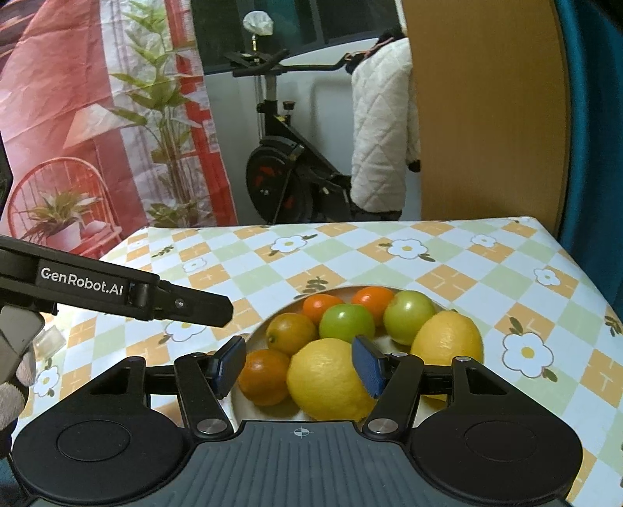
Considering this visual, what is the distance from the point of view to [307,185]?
1.216m

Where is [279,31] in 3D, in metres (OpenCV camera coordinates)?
(-0.118, -1.396, 1.255)

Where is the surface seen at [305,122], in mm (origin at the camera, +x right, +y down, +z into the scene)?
(30, -779, 1370)

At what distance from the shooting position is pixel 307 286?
1.144 ft

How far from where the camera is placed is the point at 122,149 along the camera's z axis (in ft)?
2.710

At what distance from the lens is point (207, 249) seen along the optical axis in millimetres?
490

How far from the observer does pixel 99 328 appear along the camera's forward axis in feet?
1.112

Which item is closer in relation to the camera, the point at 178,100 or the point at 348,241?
the point at 348,241

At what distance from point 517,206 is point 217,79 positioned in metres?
1.497

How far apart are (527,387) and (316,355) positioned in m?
0.180

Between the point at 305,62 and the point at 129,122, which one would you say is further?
the point at 305,62

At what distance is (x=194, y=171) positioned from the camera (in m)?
1.062

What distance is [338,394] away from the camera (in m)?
0.162

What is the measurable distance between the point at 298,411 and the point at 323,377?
0.056m

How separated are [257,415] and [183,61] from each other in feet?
3.971

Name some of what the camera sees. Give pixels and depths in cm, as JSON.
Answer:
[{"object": "plate", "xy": [257, 332], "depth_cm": 25.6}, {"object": "large lemon", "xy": [327, 380], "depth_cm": 16.6}]

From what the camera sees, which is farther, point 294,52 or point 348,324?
point 294,52

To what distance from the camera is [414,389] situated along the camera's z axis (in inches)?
2.86
